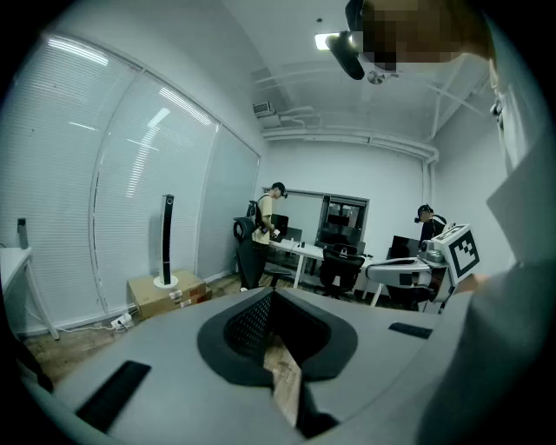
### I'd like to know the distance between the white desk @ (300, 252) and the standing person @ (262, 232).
Close to 0.61 metres.

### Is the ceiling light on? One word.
Yes

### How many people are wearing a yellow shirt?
Just one person.

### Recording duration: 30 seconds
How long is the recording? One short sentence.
The recording is 30 seconds long.

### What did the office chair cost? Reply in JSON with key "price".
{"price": "can't tell from the photo"}

